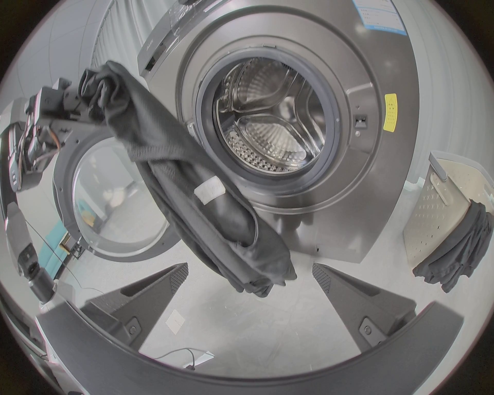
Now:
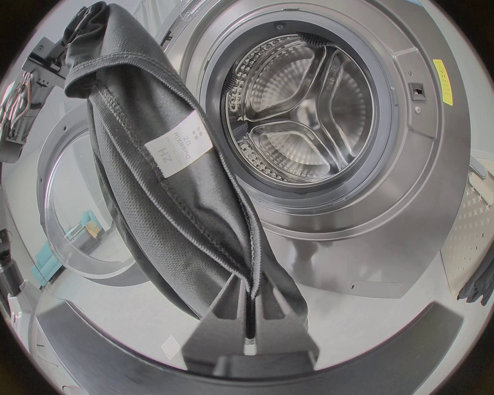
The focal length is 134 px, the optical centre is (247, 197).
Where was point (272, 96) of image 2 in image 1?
[256, 91]
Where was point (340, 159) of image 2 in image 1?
[314, 148]
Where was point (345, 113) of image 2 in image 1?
[320, 110]
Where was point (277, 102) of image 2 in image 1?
[261, 97]
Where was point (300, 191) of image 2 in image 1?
[275, 178]
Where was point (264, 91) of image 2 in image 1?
[249, 87]
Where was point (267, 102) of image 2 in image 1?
[252, 96]
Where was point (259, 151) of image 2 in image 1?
[246, 138]
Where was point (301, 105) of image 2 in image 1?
[282, 101]
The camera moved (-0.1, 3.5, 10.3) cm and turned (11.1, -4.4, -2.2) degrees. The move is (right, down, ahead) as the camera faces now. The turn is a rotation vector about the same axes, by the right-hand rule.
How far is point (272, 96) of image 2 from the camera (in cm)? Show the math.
Match in image 1: (256, 91)
Lens distortion: too large to triangulate
Depth by eye ≈ 40.1 cm
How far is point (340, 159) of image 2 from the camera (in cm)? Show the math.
Match in image 1: (314, 148)
Lens distortion: too large to triangulate
Depth by eye ≈ 38.5 cm
